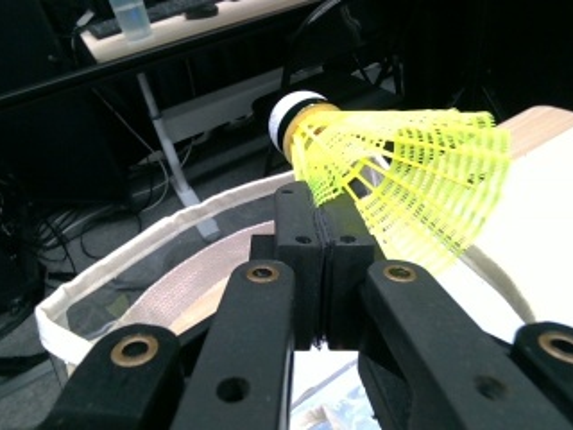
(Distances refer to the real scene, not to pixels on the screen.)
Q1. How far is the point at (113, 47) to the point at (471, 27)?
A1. 1.16m

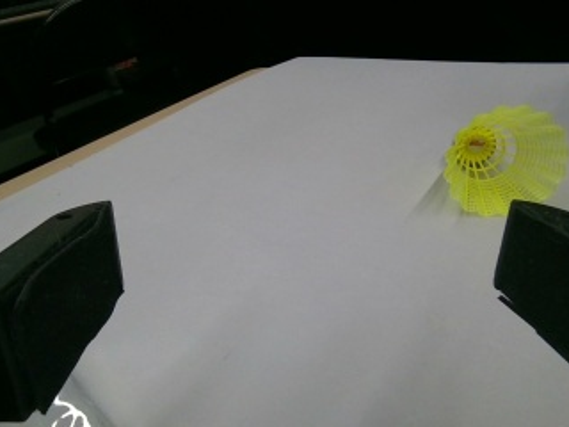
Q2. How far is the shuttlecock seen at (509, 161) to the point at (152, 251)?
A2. 0.23m

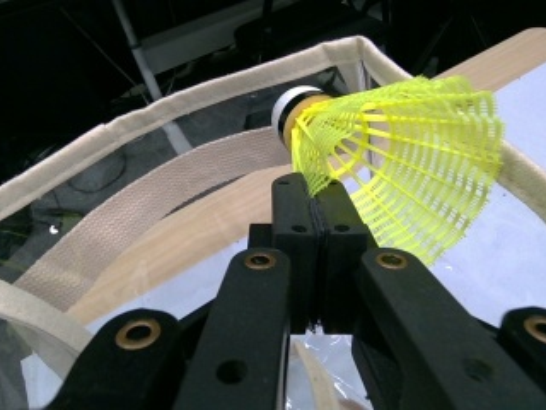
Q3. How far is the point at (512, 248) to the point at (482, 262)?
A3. 0.03m

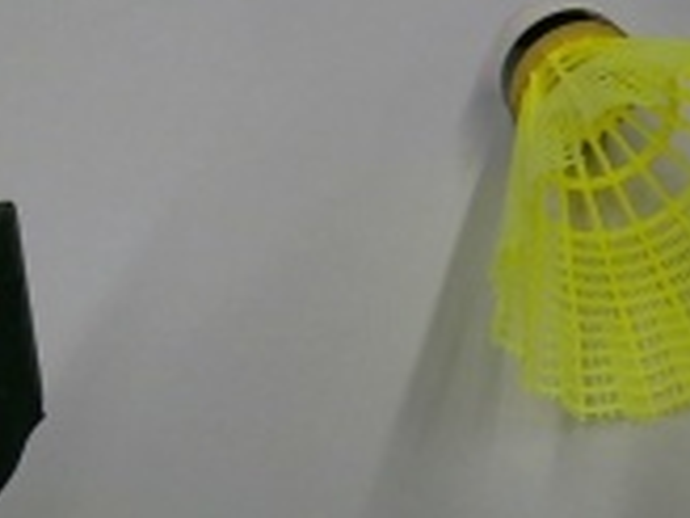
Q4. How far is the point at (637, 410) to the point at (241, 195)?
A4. 0.09m

